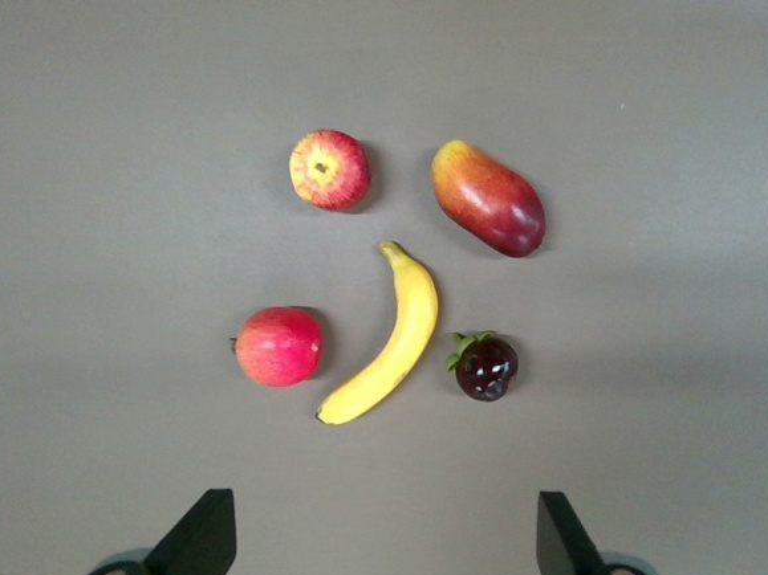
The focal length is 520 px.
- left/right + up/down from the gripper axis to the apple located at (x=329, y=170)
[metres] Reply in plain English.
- To line the gripper up with the apple located at (x=329, y=170) in its own frame, it should move 0.065 metres to the left and 0.168 metres up.
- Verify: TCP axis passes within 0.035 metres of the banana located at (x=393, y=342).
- Yes.
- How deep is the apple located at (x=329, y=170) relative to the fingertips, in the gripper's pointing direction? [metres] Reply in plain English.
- Measured along the approach axis, the fingertips are short of the apple located at (x=329, y=170) by 0.287 metres.
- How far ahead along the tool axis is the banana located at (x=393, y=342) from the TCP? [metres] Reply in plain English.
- In the pointing direction, the distance still to close between the jaws and the banana located at (x=393, y=342) is 0.323 metres.
